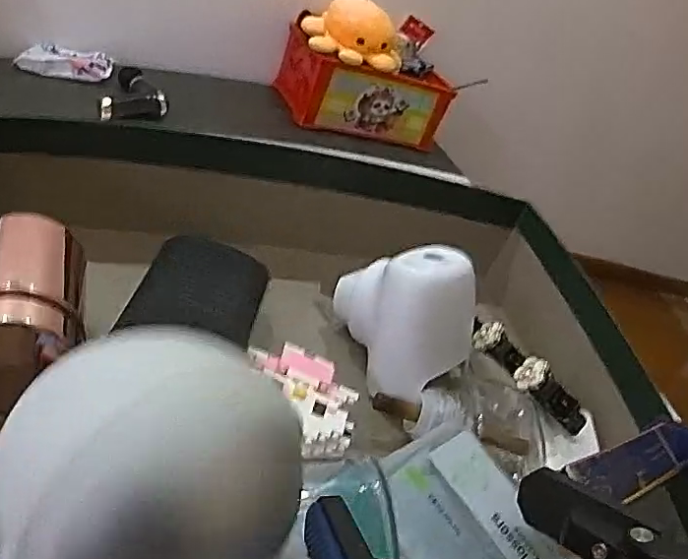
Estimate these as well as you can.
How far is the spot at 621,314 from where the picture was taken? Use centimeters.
About 212.9 cm.

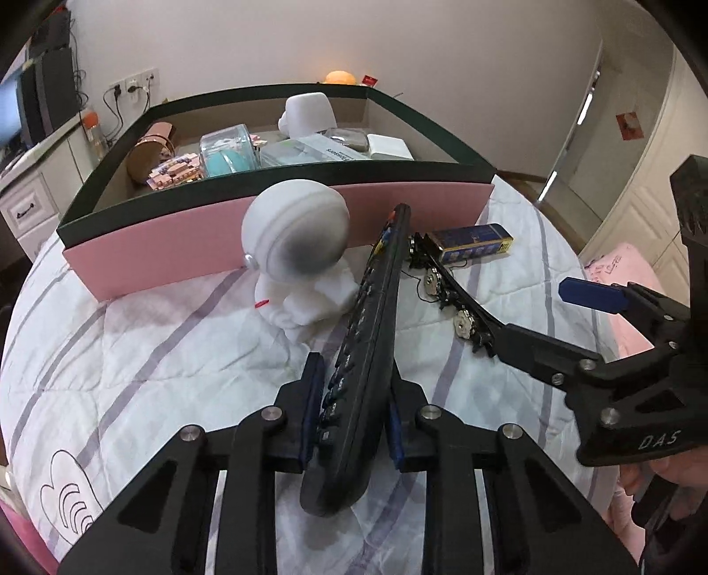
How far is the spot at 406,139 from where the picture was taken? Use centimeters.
About 24.5 cm.

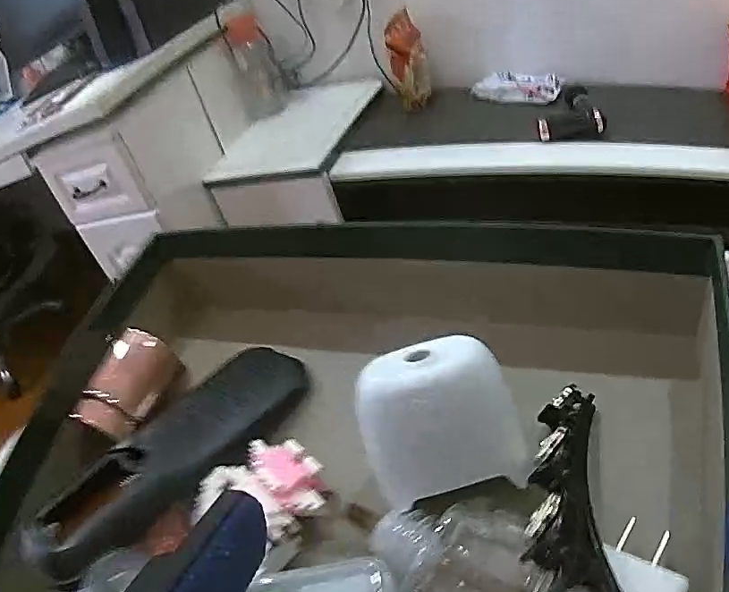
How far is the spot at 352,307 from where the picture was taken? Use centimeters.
About 26.6 cm.

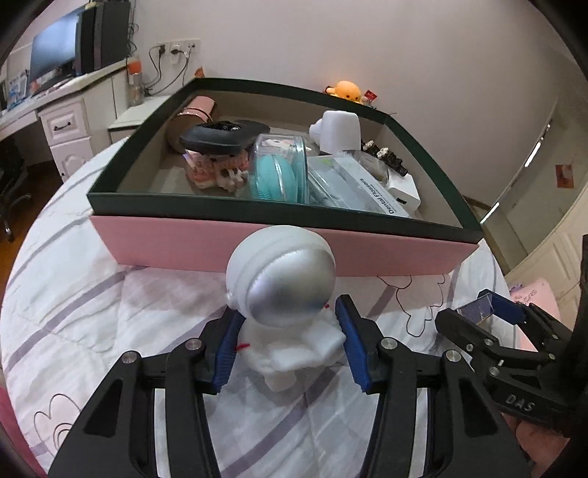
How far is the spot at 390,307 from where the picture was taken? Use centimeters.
About 14.5 cm.

